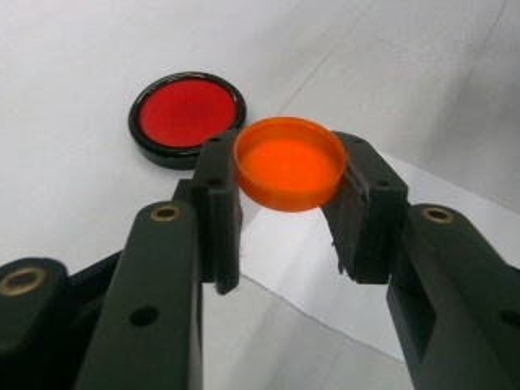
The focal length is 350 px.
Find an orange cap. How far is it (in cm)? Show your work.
Position in the image: (290, 158)
Edge pixels: (236, 164), (345, 164)
Size in the image = 345 - 236 = 109 px
Actual size ≈ 2.4 cm
Depth = focal length * actual size / size in the image = 350 * 2.4 / 109 = 7.7 cm
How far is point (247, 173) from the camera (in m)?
0.074
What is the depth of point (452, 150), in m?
0.208
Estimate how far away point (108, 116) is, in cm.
22.3
